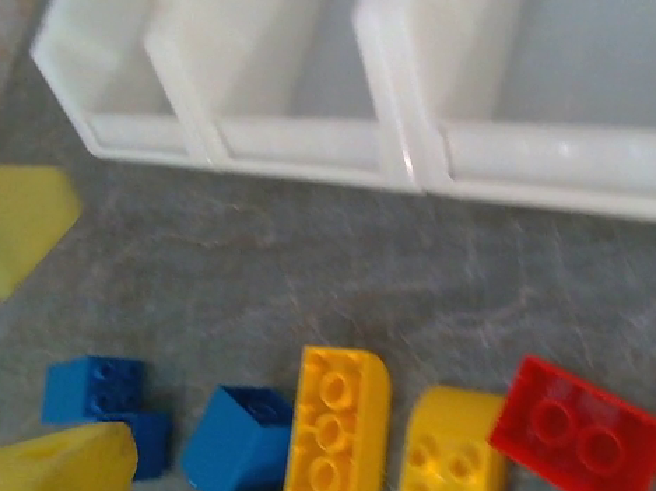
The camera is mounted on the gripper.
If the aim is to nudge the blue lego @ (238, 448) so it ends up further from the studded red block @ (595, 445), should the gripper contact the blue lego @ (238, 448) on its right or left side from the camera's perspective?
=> right
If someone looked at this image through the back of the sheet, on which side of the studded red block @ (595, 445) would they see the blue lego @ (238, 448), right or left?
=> right
